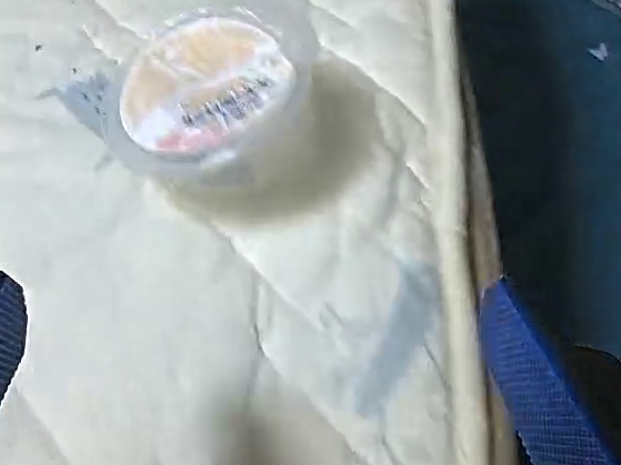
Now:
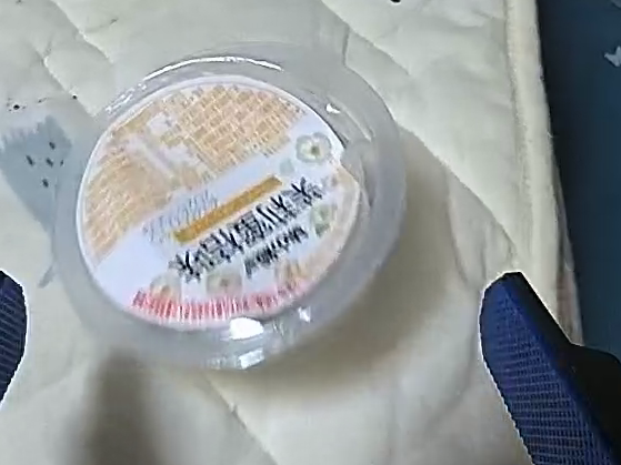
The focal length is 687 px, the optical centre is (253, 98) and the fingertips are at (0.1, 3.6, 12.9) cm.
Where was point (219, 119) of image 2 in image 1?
[209, 47]
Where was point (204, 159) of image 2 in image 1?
[200, 70]
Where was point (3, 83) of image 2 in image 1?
[63, 56]
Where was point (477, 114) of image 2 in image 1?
[399, 47]
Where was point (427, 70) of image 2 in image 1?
[364, 22]
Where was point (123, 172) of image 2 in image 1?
[148, 77]
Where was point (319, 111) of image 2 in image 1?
[273, 36]
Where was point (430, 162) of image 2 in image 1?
[364, 79]
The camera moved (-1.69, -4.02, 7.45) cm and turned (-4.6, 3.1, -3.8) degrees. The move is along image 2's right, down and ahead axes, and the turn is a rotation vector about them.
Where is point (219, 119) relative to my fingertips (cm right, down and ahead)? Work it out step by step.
In image 1: (209, 47)
Lens distortion: small
Corrected for the turn = (209, 47) rotated by (4.6, -3.1, 3.8) degrees = (176, -13)
Shift in y = -13 - 119 = -132 px
Pixels from centre = -13 - 98 = -111 px
Depth = (focal length * move down - pixels from centre * move ahead) / shift = (687 * (-4.02) - (-111) * 7.45) / (-132) = (-2761.74 - (-826.95)) / (-132) = -1934.79 / (-132) = 14.7 cm
Right of the camera = (x - centre x) * depth / focal length = (219 - 253) * 14.7 / 687 = -0.7 cm
Down from the camera = (y - centre y) * depth / focal length = (119 - 98) * 14.7 / 687 = 0.4 cm
Offset = (right, down, depth) - fingertips = (-0.7, 0.4, 14.7) - (0.1, 3.6, 12.9) = (-0.8, -3.2, 1.8) cm
Would the fingertips close on that exact spot? no
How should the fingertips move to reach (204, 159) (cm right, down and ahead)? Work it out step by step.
In image 1: (200, 70)
Lens distortion: small
Corrected for the turn = (200, 70) rotated by (4.6, -3.1, 3.8) degrees = (166, 9)
Shift in y = 9 - 159 = -150 px
Pixels from centre = 9 - 98 = -89 px
Depth = (focal length * move down - pixels from centre * move ahead) / shift = (687 * (-4.02) - (-89) * 7.45) / (-150) = (-2761.74 - (-663.05)) / (-150) = -2098.69 / (-150) = 14.0 cm
Right of the camera = (x - centre x) * depth / focal length = (204 - 253) * 14.0 / 687 = -1.0 cm
Down from the camera = (y - centre y) * depth / focal length = (159 - 98) * 14.0 / 687 = 1.2 cm
Offset = (right, down, depth) - fingertips = (-1.0, 1.2, 14.0) - (0.1, 3.6, 12.9) = (-1.1, -2.4, 1.1) cm
Would the fingertips close on that exact spot? no
